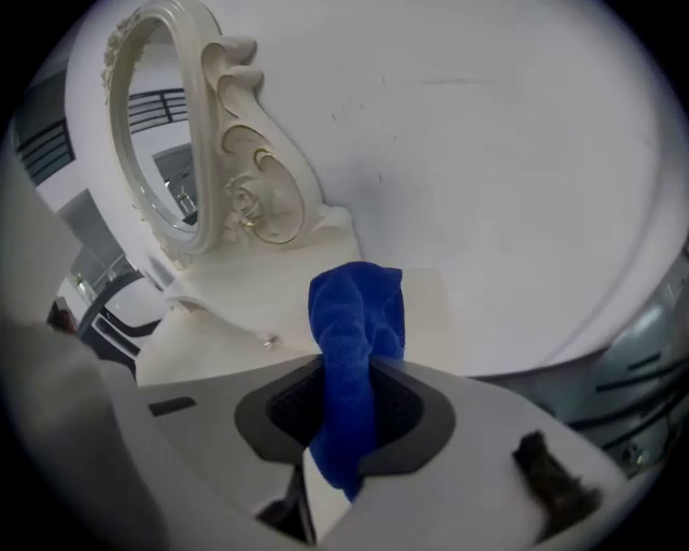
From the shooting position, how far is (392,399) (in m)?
0.072

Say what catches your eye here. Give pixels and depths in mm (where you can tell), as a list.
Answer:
- cloth (355, 356): 92 mm
- small metal knob (267, 341)

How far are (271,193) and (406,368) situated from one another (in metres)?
0.241

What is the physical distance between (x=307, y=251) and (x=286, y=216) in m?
0.059

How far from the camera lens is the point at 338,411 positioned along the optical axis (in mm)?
80

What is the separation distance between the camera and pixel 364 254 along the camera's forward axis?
26.0 centimetres

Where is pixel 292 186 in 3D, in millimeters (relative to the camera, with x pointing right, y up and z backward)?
(-69, 113, -187)

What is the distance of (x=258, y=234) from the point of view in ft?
0.830

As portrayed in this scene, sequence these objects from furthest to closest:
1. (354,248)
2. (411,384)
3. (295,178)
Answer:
(354,248), (295,178), (411,384)

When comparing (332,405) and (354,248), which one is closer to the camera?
(332,405)

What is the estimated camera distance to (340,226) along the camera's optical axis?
8.65 inches

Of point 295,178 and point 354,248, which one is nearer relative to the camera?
point 295,178

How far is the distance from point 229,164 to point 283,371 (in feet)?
0.886

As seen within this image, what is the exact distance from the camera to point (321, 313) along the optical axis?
0.347ft

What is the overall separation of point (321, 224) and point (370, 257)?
3.72 inches

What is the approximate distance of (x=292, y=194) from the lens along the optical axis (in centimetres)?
19.4

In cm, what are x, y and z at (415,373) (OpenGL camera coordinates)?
(3.6, -5.3, -7.5)

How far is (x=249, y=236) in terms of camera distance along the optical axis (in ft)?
0.867
